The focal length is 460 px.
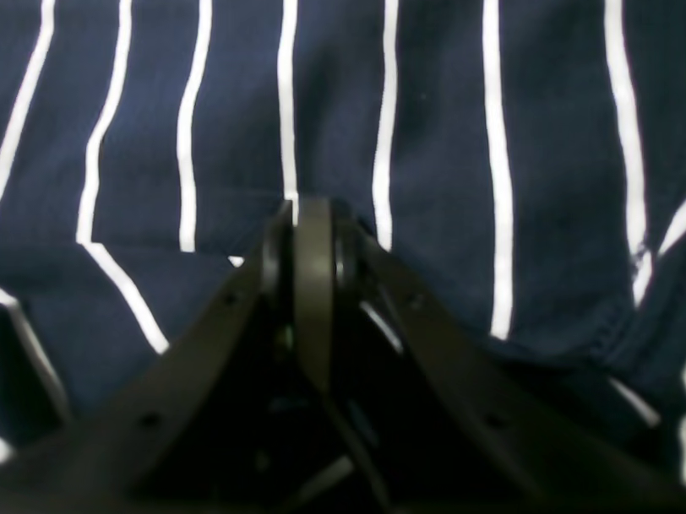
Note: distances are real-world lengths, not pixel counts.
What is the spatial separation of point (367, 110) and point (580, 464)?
10.8 cm

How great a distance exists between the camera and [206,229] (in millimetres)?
138

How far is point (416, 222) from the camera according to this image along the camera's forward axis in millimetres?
125

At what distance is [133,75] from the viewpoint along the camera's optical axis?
15.5 centimetres

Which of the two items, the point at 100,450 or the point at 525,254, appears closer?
the point at 100,450

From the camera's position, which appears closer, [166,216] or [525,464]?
[525,464]

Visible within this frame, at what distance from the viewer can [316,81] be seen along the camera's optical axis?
0.139 m

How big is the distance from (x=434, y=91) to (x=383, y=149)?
0.074 ft

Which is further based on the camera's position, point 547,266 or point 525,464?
point 547,266

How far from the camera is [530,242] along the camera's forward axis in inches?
4.62

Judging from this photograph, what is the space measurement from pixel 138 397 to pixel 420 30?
0.125 metres

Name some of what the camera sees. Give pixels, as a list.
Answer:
- striped cloth (453, 111)

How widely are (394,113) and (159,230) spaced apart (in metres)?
0.079

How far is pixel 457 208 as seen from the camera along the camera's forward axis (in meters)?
0.123

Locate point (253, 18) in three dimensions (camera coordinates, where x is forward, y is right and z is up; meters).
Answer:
(0.148, -0.029, 0.078)

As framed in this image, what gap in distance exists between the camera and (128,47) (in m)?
0.158

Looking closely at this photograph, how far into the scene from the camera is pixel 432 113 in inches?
5.21

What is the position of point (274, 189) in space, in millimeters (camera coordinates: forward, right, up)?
(137, -20, 20)
